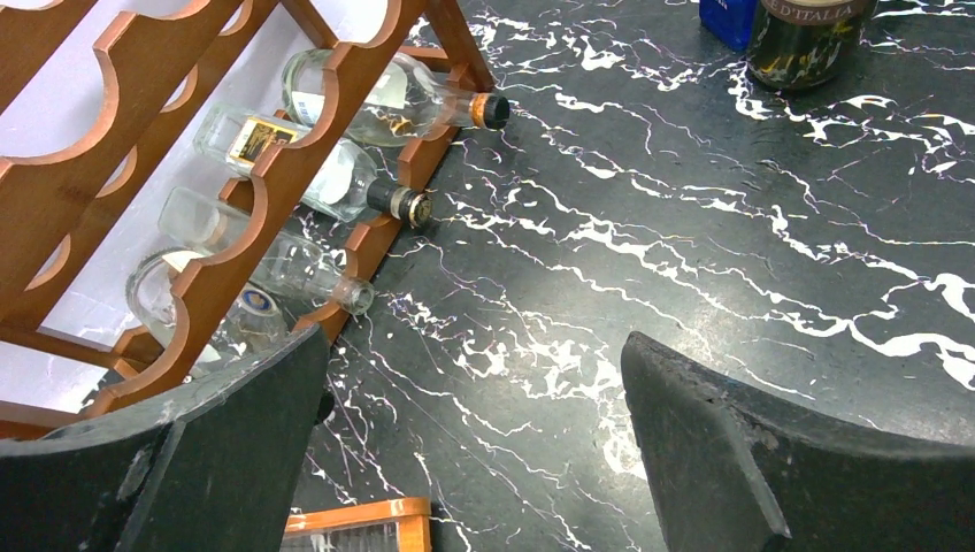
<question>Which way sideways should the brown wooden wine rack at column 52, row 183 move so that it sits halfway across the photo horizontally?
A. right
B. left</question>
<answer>A</answer>
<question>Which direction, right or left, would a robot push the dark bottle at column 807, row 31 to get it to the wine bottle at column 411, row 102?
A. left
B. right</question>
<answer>A</answer>
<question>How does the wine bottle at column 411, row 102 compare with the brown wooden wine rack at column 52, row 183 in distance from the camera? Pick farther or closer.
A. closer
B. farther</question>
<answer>B</answer>
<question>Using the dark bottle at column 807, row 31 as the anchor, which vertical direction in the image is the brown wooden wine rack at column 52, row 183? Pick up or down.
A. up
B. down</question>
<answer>B</answer>
